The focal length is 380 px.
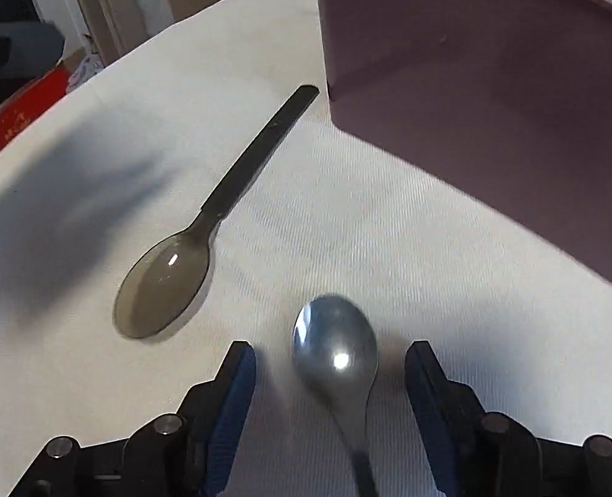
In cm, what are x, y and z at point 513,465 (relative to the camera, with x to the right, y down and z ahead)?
(4.1, 4.4, 5.9)

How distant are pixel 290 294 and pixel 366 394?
47mm

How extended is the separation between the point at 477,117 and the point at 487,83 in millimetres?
16

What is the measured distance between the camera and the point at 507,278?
13.7 cm

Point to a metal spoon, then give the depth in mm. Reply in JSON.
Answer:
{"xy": [338, 345], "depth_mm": 124}

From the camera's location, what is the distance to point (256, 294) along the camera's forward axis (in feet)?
0.475

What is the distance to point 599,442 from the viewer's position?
0.059m

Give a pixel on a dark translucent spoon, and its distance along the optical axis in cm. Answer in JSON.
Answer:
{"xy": [164, 284], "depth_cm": 15.0}

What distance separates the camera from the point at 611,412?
0.098m

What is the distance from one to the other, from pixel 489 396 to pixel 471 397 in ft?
0.120

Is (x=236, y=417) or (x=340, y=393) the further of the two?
(x=340, y=393)

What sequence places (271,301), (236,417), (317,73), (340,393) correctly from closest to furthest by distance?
(236,417), (340,393), (271,301), (317,73)

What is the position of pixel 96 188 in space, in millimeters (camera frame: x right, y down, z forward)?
(-118, -34, 189)

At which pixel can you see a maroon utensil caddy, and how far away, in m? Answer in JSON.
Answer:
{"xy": [517, 92], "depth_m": 0.104}

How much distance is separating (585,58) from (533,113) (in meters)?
0.030

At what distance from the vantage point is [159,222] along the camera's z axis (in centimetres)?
17.0

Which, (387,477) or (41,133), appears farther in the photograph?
(41,133)

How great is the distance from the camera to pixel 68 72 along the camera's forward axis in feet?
4.269

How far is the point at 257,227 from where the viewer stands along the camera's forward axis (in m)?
0.162

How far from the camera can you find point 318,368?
0.399ft
